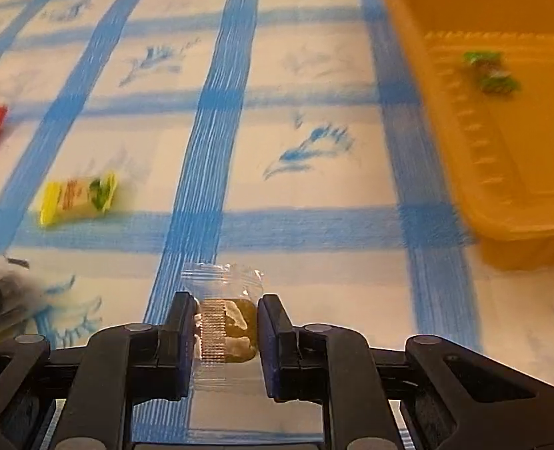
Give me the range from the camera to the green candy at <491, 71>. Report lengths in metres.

Roughly 0.292 m

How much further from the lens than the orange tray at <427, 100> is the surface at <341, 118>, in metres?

Roughly 0.093 m

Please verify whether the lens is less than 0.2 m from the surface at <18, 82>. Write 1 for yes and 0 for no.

0

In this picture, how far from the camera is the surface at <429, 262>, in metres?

Roughly 0.218 m

